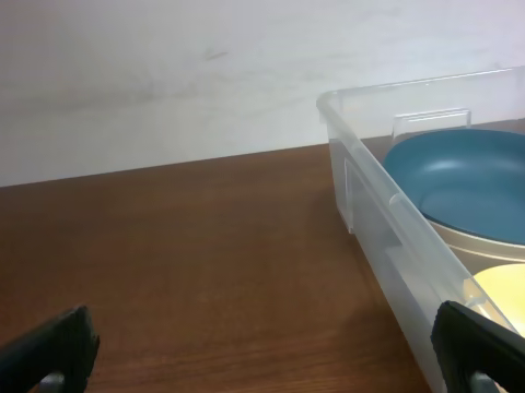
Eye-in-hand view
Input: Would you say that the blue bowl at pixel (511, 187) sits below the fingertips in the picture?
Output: no
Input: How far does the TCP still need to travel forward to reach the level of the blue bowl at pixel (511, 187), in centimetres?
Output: approximately 27.9 centimetres
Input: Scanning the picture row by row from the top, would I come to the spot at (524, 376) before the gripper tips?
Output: no
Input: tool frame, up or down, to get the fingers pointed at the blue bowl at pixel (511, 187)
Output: down
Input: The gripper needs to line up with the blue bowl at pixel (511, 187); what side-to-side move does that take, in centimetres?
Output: 26.5 centimetres right
